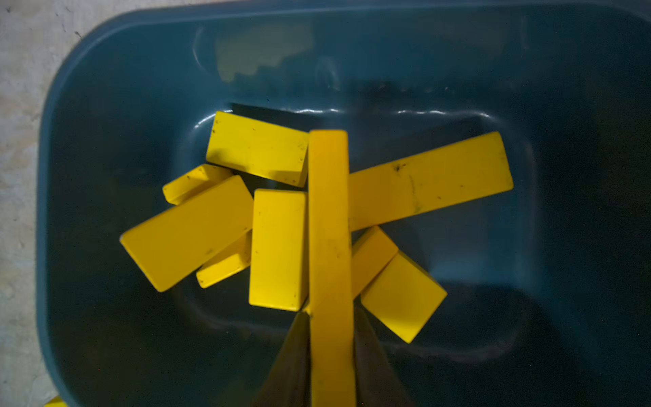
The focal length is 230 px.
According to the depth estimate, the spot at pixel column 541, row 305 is 12.1 cm from the camera.
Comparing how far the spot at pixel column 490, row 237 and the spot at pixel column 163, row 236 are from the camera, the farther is the spot at pixel column 490, row 237.
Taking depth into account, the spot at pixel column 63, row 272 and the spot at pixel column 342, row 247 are 12.5 cm apart.
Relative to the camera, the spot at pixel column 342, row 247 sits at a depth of 8.1 cm.
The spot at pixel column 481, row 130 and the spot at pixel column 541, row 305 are 9.4 cm apart.
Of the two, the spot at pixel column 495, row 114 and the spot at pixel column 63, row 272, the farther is the spot at pixel column 495, row 114.
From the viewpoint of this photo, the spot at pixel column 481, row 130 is 13.1 cm away.
